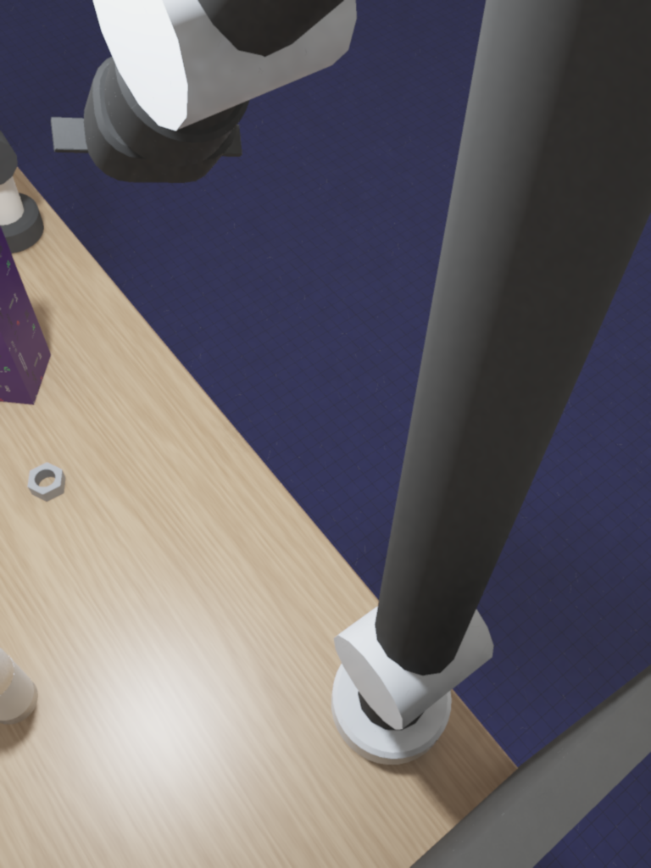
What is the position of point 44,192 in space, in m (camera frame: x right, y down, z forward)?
(-0.819, -0.703, 2.384)

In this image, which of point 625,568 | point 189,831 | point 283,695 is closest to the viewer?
point 189,831

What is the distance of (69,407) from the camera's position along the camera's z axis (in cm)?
89.0

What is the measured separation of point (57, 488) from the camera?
820 mm

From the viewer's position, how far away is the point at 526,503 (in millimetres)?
1905

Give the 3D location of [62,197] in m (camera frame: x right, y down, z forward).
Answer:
(-0.764, -0.685, 2.376)

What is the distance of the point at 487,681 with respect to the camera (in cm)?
168.2

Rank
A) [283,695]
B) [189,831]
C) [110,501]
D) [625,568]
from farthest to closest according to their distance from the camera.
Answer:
[625,568]
[110,501]
[283,695]
[189,831]

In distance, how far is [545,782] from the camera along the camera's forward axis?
0.333 m

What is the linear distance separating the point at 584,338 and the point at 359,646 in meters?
0.340

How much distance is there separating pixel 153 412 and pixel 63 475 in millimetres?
117

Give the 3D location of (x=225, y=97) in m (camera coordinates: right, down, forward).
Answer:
(-0.042, -0.141, 0.344)

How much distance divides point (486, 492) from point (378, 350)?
1.796 m

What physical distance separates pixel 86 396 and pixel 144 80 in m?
0.584

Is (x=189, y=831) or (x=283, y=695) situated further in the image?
(x=283, y=695)

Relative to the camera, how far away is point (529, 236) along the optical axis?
0.234 meters

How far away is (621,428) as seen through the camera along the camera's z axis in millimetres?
2030

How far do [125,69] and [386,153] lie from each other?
2301 millimetres

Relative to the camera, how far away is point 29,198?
1.008 meters

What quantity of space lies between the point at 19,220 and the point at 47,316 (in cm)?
13.2

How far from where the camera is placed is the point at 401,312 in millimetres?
2200

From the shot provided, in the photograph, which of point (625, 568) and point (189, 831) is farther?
point (625, 568)
